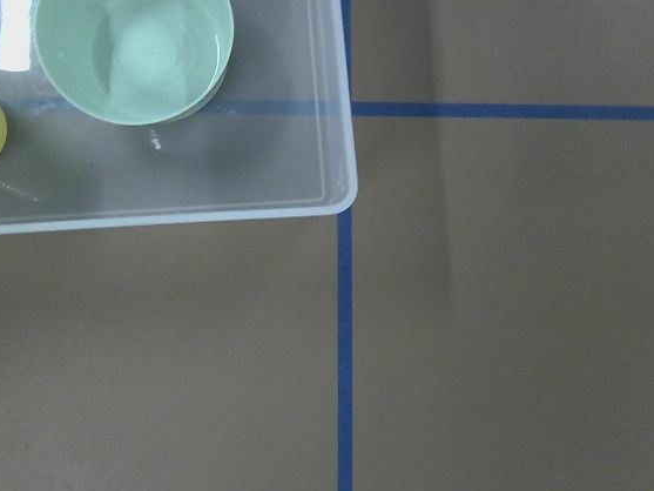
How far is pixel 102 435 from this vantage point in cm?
36.8

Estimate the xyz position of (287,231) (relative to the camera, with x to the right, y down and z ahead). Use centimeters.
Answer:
(-2.7, -0.9, 37.1)

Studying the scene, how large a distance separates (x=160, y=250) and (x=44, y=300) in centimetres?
8.3

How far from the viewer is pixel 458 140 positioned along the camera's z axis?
1.223 ft

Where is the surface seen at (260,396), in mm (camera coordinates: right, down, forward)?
(-45, 101, 370)

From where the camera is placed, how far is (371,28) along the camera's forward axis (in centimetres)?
37.3

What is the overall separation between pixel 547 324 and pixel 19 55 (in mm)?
403

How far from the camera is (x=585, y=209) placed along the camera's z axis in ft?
1.224

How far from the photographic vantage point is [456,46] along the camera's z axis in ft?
1.225

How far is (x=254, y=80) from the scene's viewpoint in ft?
1.221

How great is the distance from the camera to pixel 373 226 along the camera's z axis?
372mm

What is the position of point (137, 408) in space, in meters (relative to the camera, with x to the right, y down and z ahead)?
(-0.126, 0.108, 0.369)

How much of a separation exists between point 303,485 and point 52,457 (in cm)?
16.8

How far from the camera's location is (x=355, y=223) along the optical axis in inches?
14.64

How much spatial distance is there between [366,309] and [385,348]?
0.096 ft

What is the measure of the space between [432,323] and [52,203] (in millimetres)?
269

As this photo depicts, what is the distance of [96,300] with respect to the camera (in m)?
0.369

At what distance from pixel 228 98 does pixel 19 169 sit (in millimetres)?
148
